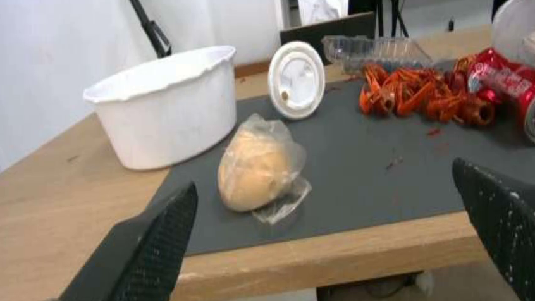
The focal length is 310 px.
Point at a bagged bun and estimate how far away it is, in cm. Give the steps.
Location: (259, 171)
Edges: (225, 149), (309, 192)
Span in pixels = √((309 − 225)² + (192 − 149)²) = 94 px
True span ≈ 9.1 cm
Depth = focal length × true span / span in pixels = 310 × 9.1 / 94 = 30.0 cm
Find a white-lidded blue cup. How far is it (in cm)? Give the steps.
Location: (296, 80)
Edges: (267, 80), (325, 80)
Span in pixels = 325 − 267 = 58 px
True span ≈ 9.0 cm
Depth = focal length × true span / span in pixels = 310 × 9.0 / 58 = 48.1 cm
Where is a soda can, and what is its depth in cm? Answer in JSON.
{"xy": [531, 96], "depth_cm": 30.7}
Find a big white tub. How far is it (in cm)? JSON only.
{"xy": [164, 103], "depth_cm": 39.5}
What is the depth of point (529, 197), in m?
0.086
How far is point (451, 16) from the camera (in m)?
2.736
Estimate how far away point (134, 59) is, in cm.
85.2
